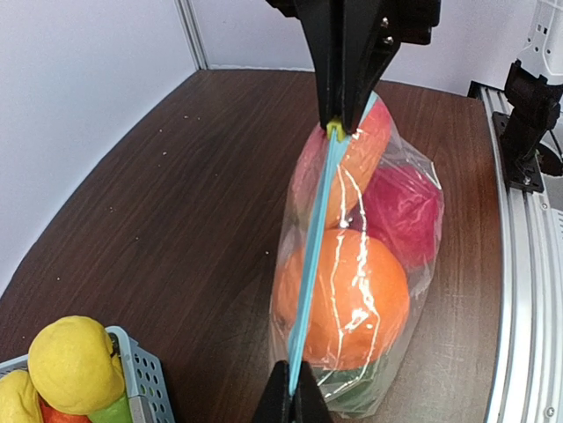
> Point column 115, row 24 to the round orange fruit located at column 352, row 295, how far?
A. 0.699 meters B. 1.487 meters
A.
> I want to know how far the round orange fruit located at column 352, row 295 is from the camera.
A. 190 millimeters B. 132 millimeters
B.
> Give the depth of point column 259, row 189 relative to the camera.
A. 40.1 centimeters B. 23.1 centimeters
A.
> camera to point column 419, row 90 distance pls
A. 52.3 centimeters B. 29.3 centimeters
A.
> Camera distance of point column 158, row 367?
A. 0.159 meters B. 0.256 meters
B.
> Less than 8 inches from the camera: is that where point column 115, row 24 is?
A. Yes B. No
B.
